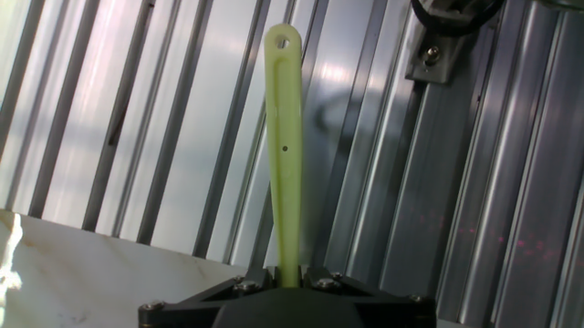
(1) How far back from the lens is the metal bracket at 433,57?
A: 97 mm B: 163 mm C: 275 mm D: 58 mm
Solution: C
